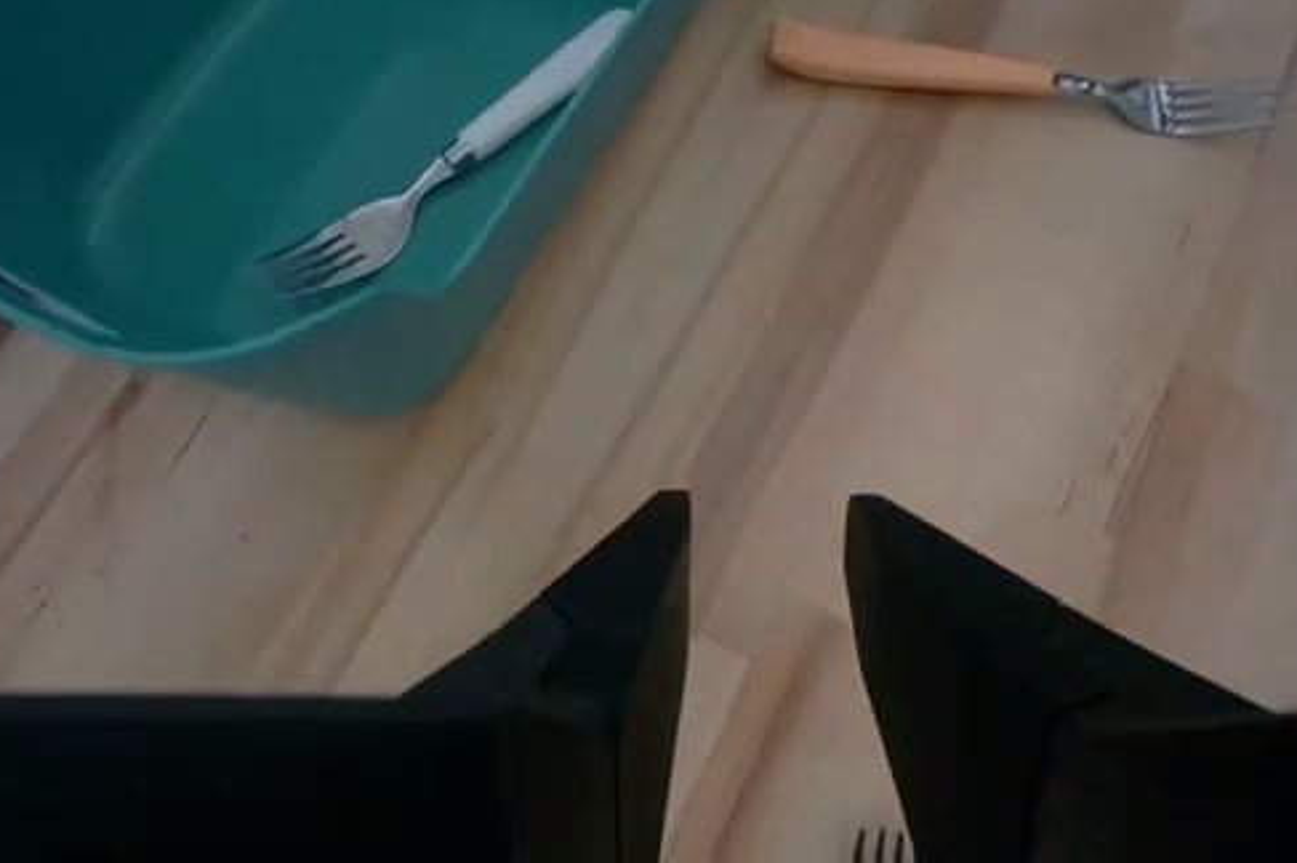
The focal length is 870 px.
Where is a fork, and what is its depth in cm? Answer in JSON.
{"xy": [1175, 107], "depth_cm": 34.1}
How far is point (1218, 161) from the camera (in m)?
0.336
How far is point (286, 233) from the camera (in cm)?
30.8
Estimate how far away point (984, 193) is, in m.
0.327
